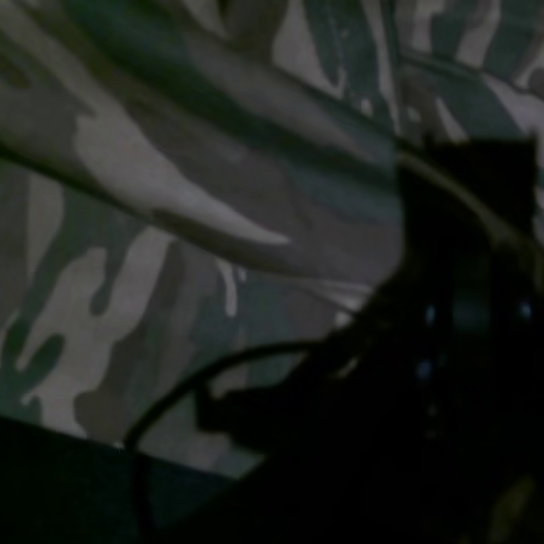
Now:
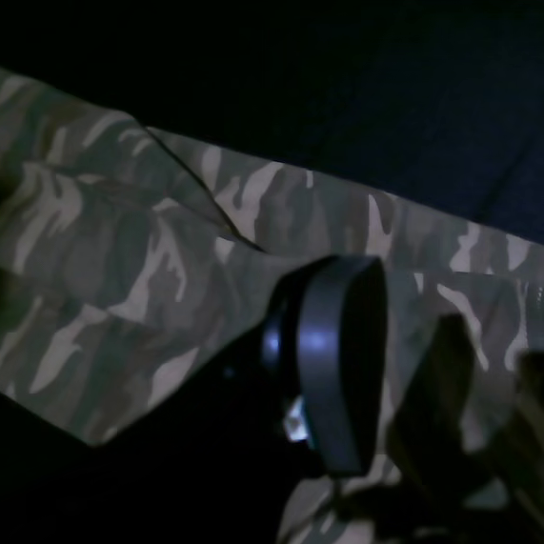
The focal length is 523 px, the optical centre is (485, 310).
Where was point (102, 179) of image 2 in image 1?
out of view
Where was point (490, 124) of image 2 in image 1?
out of view
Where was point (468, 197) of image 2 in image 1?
out of view
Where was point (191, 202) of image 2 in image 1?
out of view
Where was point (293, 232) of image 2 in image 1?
out of view
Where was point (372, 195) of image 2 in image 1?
out of view
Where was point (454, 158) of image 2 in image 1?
out of view
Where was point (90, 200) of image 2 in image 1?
out of view
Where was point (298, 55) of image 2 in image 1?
out of view
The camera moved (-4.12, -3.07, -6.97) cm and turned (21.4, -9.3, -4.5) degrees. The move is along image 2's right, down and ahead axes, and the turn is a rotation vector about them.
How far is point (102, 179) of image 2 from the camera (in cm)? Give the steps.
Same point in image 1: out of view, so can't triangulate
Depth ≈ 26.8 cm
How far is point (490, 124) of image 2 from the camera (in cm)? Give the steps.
Same point in image 1: out of view, so can't triangulate
Depth ≈ 29.2 cm
